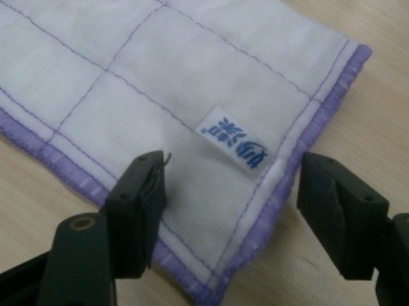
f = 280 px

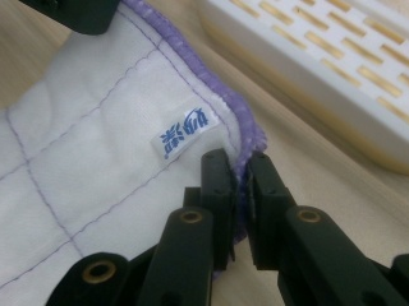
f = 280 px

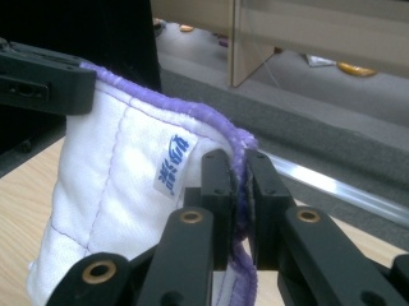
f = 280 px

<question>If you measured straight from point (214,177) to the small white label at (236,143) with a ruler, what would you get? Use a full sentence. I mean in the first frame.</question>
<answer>In the real scene, point (214,177) and the small white label at (236,143) are separated by 15 mm, point to point.</answer>
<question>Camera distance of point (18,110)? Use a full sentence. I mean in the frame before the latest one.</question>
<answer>Seen from the camera, point (18,110) lies at a depth of 147 mm.</answer>
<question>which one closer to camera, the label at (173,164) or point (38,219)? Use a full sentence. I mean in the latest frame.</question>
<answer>Weighing the label at (173,164) against point (38,219) for camera distance, the nearer is the label at (173,164).</answer>
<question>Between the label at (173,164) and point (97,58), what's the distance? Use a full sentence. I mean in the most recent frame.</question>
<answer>From the label at (173,164) to point (97,58) it is 1427 mm.</answer>
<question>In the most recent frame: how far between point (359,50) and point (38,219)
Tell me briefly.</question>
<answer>Straight-line distance, point (359,50) to point (38,219): 1396 mm.</answer>
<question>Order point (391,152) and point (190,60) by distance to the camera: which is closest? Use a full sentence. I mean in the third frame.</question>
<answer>Between point (190,60) and point (391,152), the nearer to the camera turns out to be point (391,152).</answer>
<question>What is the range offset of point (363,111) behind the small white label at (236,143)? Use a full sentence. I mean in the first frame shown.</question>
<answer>Compared with the small white label at (236,143), point (363,111) is farther from the lens by 35 mm.</answer>
